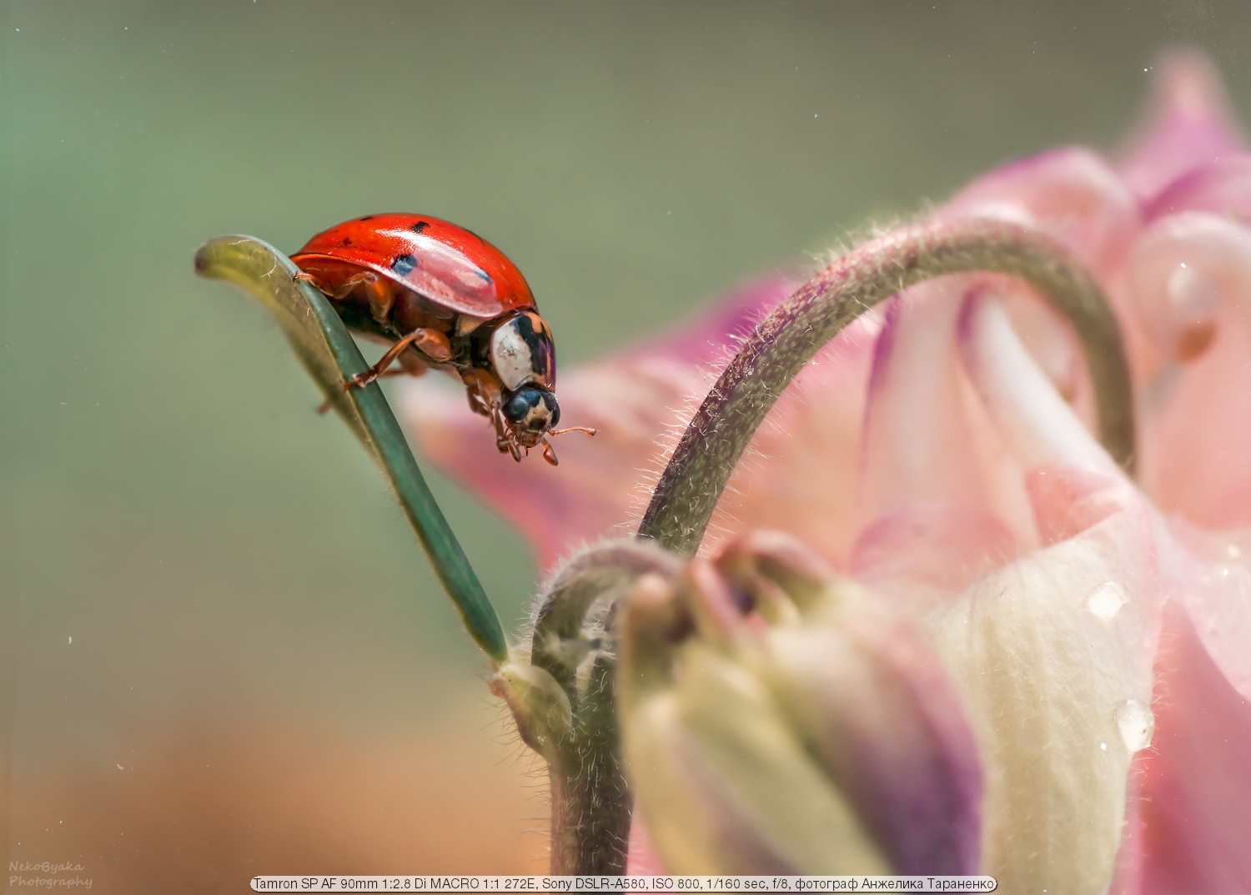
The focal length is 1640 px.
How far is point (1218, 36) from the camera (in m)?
0.047
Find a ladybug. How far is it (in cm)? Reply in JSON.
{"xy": [444, 317], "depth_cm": 3.9}
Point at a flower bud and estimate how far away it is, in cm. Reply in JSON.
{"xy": [791, 725], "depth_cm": 3.4}
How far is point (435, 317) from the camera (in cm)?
3.9
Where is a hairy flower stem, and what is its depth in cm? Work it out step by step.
Pixel: (845, 305)
Endpoints: (657, 486), (1081, 268)
Apparent span = √((1081 - 657)² + (486 - 268)²) = 477 px
Real span ≈ 1.2 cm
Distance = focal length × real span / apparent span = 1640 × 1.2 / 477 = 4.1 cm
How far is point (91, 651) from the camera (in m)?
0.045
